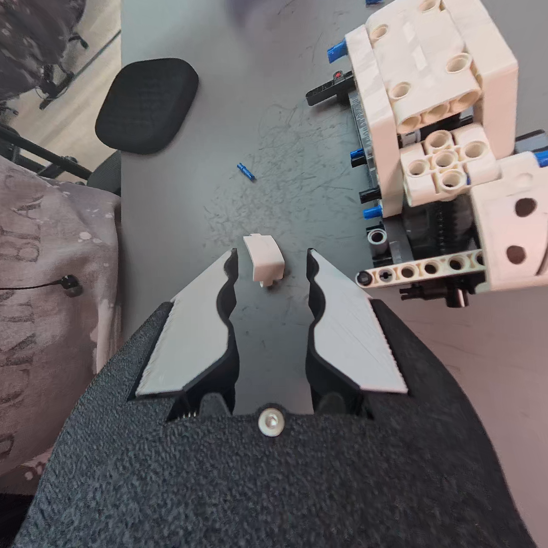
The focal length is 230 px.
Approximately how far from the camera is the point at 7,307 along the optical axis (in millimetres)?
183

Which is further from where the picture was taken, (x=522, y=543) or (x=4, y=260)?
(x=4, y=260)

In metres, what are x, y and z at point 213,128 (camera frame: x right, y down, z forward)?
(-0.067, -0.161, 0.254)

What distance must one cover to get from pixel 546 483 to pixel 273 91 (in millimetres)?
326

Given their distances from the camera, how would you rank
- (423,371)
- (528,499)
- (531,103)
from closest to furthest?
(423,371)
(528,499)
(531,103)

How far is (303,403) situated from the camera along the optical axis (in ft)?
0.51

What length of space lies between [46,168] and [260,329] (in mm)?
2599

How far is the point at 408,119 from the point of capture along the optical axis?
8.0 centimetres

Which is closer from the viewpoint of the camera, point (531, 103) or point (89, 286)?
point (531, 103)

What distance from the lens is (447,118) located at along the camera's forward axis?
8.1 centimetres

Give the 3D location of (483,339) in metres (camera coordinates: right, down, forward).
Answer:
(0.112, 0.035, 0.123)

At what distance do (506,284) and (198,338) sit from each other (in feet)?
0.32

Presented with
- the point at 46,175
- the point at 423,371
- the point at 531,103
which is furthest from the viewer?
the point at 46,175

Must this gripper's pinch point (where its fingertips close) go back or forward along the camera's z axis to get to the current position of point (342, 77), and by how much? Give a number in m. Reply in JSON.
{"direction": "forward", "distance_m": 0.025}

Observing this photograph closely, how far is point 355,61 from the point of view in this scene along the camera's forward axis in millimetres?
91

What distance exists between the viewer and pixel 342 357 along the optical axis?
71mm

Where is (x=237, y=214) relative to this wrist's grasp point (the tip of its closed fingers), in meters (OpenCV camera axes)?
(-0.034, -0.041, 0.061)

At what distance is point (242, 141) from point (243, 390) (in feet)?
0.75

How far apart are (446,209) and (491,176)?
0.02 m

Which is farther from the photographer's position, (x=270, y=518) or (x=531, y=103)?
(x=531, y=103)

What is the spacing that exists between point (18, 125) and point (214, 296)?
4.32 m

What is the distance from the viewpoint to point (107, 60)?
2.11m

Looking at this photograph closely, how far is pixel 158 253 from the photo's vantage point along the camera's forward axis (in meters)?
0.25

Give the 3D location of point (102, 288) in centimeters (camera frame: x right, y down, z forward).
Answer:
(-17.2, 1.5, 22.9)

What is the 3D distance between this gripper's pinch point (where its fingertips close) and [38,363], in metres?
0.21

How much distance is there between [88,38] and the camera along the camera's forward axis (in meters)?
2.42

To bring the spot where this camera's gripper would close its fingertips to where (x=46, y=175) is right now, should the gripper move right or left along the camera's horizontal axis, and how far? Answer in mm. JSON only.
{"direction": "left", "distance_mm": 1790}
